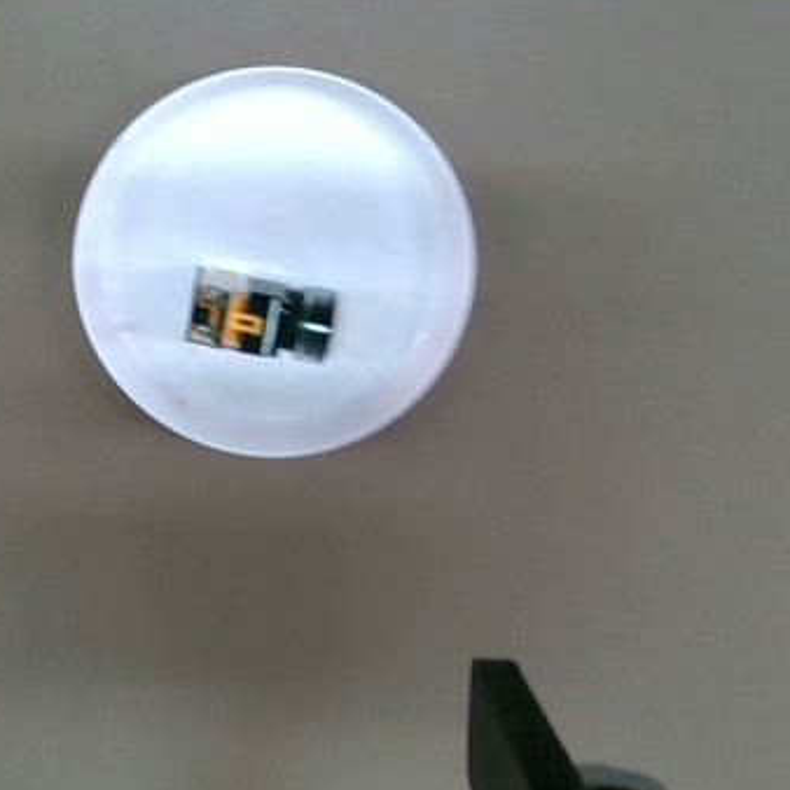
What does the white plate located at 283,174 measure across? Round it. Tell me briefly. I'd say 19 cm.
